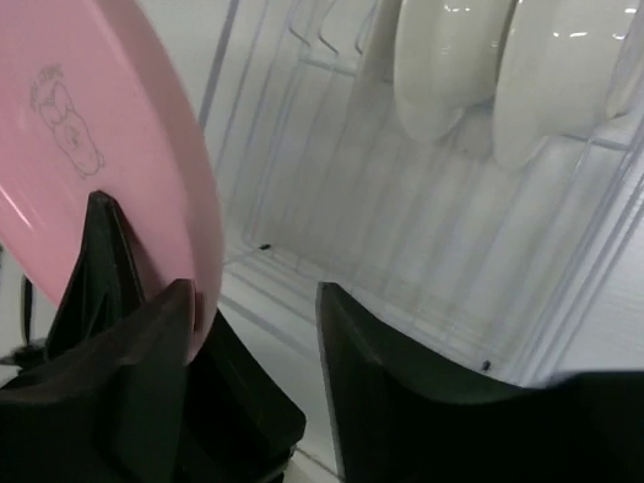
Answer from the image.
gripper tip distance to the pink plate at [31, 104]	12.3 cm
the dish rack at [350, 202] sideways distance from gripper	8.9 cm to the right
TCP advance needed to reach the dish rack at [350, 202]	22.7 cm
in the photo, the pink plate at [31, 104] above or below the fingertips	above
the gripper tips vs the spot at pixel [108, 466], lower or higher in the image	higher
